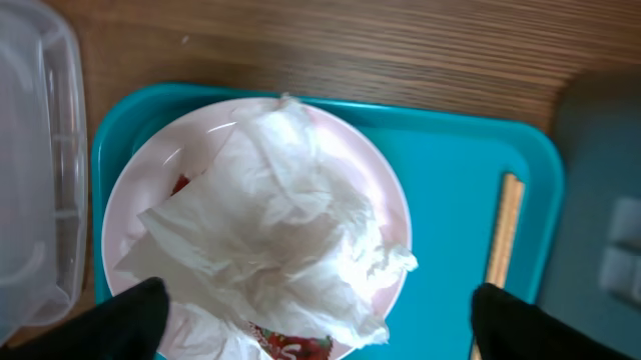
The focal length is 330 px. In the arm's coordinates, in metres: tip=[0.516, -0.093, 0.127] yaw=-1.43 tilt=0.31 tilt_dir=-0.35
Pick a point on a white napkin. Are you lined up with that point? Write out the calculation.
White napkin: pixel (265, 231)
Spot straight below the gripper: (295, 208)
Offset right in the image ≈ -0.017 m
Offset up in the image ≈ -0.012 m
Image right, in the arm's axes = (cos(yaw), sin(yaw)) = (cos(-1.43), sin(-1.43)) = (0.140, -0.990)
Image up, in the arm's axes = (-sin(yaw), cos(yaw)) = (0.990, 0.140)
Move = offset right * image right + offset up * image up = -0.017 * (0.140, -0.990) + (-0.012) * (0.990, 0.140) = (-0.014, 0.015) m
New position = tip + move = (0.516, -0.093) + (-0.014, 0.015) = (0.502, -0.078) m
Length of the move = sqrt((-0.014)^2 + 0.015^2) = 0.021 m
Lined up (within 0.02 m)? 0.021 >= 0.02, so no
